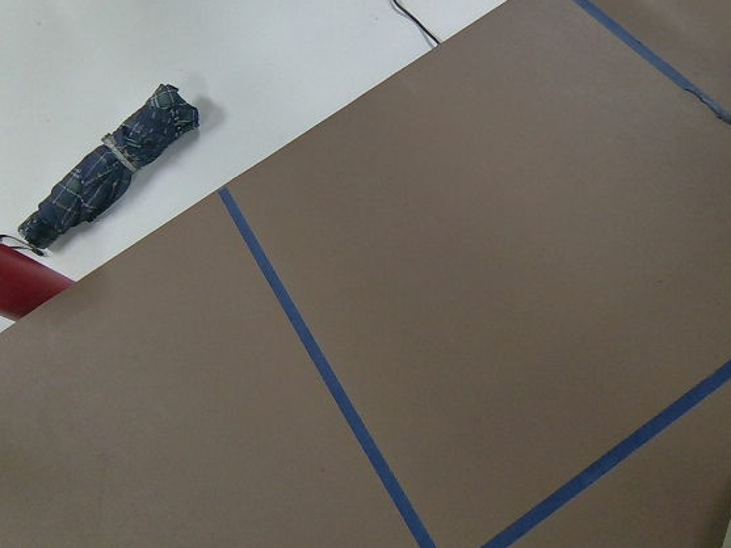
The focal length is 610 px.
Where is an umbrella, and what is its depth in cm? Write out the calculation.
Position in the image: (97, 181)
Opposite edges: (29, 243), (183, 101)
Apparent size = sqrt((183 - 29)^2 + (243 - 101)^2) = 209 px
True size: about 24.7 cm
Distance = focal length * true size / apparent size = 610 * 24.7 / 209 = 72.1 cm
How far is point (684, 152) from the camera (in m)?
0.521
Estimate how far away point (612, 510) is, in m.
0.419
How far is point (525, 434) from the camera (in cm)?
45.1
